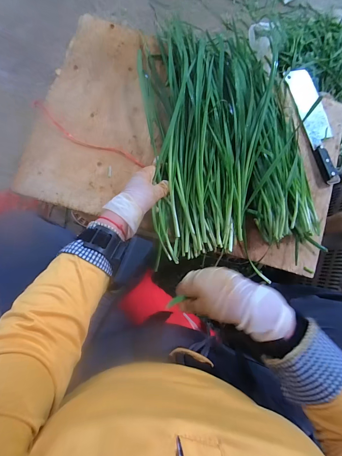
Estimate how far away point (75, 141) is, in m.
0.437
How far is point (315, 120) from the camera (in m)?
0.492
